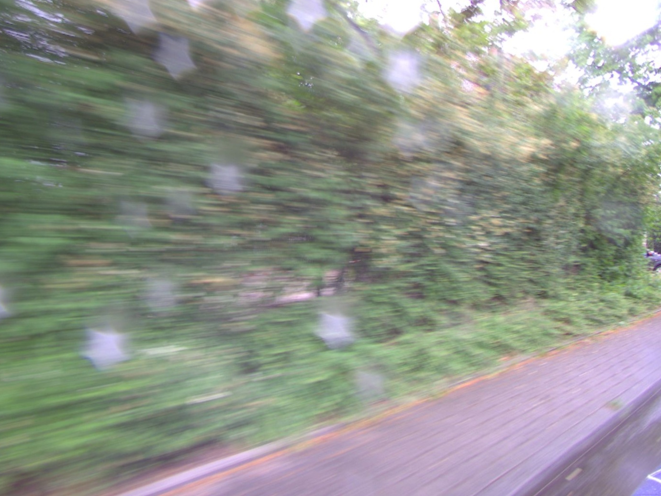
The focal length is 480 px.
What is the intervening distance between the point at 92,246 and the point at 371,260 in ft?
9.52

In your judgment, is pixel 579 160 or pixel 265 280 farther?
pixel 579 160

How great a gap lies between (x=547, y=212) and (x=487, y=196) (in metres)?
2.06

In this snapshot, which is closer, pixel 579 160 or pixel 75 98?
pixel 75 98

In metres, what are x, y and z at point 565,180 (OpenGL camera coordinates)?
(3.65, 1.01, -7.84)

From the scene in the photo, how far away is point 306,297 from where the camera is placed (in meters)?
4.35

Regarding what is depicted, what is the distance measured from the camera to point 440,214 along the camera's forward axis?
18.7 feet

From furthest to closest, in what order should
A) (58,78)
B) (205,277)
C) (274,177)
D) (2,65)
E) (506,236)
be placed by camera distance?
1. (506,236)
2. (274,177)
3. (205,277)
4. (58,78)
5. (2,65)

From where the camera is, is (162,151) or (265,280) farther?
(265,280)

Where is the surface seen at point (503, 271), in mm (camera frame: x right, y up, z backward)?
(2446, -315, -7092)

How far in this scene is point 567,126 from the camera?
23.7 ft

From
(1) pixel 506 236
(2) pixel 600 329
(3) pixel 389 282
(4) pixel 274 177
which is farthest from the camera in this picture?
(2) pixel 600 329

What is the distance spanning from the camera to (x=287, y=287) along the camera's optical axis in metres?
4.20

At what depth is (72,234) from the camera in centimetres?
270

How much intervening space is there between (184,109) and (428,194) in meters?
3.23

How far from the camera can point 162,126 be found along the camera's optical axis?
2.95 metres

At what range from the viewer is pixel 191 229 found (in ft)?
10.8

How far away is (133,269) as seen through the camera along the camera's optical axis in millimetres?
2956

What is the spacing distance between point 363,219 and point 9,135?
3.38 metres

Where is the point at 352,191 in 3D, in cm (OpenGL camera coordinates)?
(21, 54, -478)

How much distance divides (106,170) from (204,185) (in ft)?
2.43

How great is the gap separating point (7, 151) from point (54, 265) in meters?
0.67

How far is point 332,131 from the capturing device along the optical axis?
4390mm
